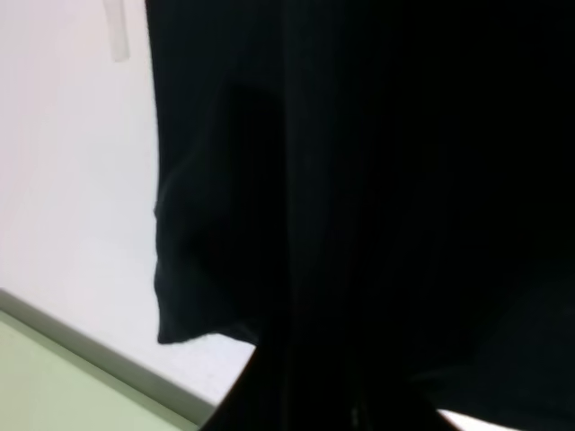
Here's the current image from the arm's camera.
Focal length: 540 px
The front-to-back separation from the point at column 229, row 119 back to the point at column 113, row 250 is 8.7 cm.
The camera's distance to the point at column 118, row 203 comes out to 26.4 cm.
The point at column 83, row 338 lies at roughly 29.1 cm from the camera.
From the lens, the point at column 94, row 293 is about 28.2 cm away.
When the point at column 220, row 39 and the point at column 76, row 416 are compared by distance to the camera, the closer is the point at column 220, row 39.
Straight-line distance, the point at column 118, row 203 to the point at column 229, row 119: 10.6 cm.
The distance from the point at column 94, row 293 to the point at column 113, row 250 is 2.9 cm.
